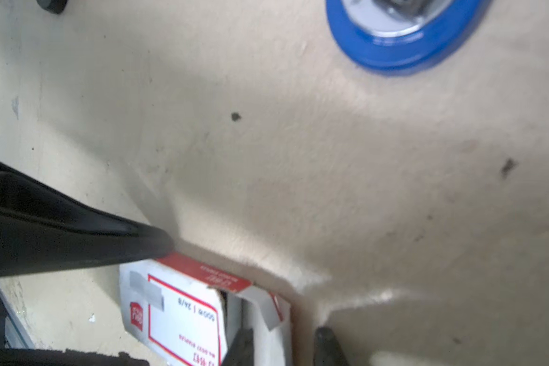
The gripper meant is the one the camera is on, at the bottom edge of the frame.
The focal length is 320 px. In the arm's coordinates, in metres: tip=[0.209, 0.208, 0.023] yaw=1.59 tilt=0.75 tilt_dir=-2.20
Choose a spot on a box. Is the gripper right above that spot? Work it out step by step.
Box: at (187, 306)
Where the gripper would land: (290, 343)
Error right in the picture ≈ -0.039 m
Error up in the picture ≈ 0.004 m
Picture right, in the arm's axes = (cos(yaw), sin(yaw)) = (cos(1.59), sin(1.59)) = (-0.019, 1.000)
Picture up, in the arm's axes = (-sin(yaw), cos(yaw)) = (-1.000, -0.019)
Move = error right × picture right + error up × picture up = -0.039 × (-0.019, 1.000) + 0.004 × (-1.000, -0.019) = (-0.003, -0.039) m
Target = tip + move = (0.209, 0.208) + (-0.003, -0.039) = (0.206, 0.169) m
Distance to move = √((-0.003)² + (-0.039)²) = 0.039 m
Lined up (within 0.02 m)? 0.039 ≥ 0.02, so no
